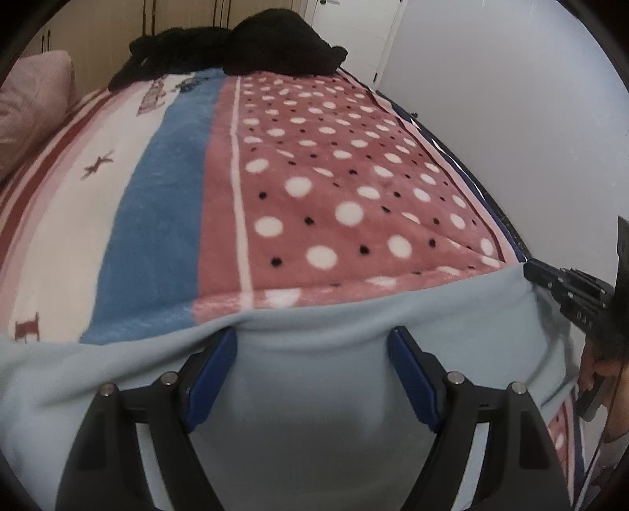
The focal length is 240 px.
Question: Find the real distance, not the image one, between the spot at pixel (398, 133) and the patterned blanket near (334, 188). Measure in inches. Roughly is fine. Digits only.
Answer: 8

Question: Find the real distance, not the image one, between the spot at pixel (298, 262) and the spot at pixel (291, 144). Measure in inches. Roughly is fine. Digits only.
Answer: 6

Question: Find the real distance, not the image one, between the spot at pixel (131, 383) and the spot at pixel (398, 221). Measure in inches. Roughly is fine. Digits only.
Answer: 8

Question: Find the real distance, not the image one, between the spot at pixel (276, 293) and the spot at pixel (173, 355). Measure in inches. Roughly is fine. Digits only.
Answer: 3

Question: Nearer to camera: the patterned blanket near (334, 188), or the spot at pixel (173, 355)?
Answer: spot at pixel (173, 355)

